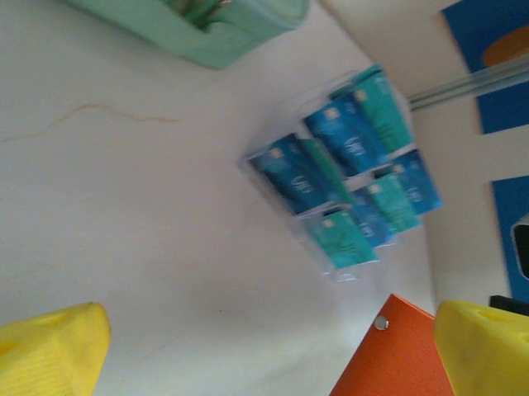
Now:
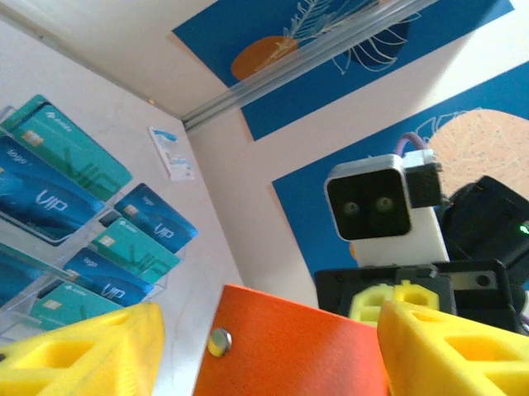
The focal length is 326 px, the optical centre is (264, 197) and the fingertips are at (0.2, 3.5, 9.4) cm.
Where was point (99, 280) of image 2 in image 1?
[362, 218]
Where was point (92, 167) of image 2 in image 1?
[386, 126]
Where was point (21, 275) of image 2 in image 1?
[323, 195]
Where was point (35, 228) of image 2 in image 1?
[337, 163]
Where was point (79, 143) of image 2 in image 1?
[386, 105]
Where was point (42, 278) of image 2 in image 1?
[331, 201]
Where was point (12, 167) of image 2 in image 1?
[344, 115]
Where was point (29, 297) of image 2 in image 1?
[318, 212]
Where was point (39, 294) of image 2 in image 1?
[324, 213]
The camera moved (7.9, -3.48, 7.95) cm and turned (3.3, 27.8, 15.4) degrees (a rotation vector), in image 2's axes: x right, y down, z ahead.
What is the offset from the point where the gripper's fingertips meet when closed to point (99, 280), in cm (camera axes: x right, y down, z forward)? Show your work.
Match in image 1: (362, 218)
Lens distortion: small
Without the rotation = (362, 218) rotated by (-3.3, -27.8, -15.4) degrees = (207, 231)
Disparity in x = 207 - 99 = 108 px
Pixels from centre = 207 - 264 = -57 px
Depth = (focal length * move right - pixels from centre * move ahead) / disparity = (326 * 7.9 - (-57) * 7.95) / 108 = (2575.4 - (-453.15)) / 108 = 3028.55 / 108 = 28.0 cm
Right of the camera: about -14.3 cm
Down from the camera: about 7.3 cm
From the fingertips = (right, down, depth) - fingertips = (-14.3, 7.3, 28.0) - (0.2, 3.5, 9.4) = (-14.5, 3.8, 18.6) cm
Between the fingers? no
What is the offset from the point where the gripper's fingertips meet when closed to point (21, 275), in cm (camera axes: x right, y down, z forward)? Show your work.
Match in image 1: (323, 195)
Lens distortion: small
Without the rotation = (323, 195) rotated by (-3.3, -27.8, -15.4) degrees = (163, 220)
Disparity in x = 163 - 21 = 142 px
Pixels from centre = 163 - 264 = -101 px
Depth = (focal length * move right - pixels from centre * move ahead) / disparity = (326 * 7.9 - (-101) * 7.95) / 142 = (2575.4 - (-802.95)) / 142 = 3378.35 / 142 = 23.8 cm
Right of the camera: about -18.0 cm
Down from the camera: about 5.8 cm
From the fingertips = (right, down, depth) - fingertips = (-18.0, 5.8, 23.8) - (0.2, 3.5, 9.4) = (-18.2, 2.3, 14.4) cm
Between the fingers? no
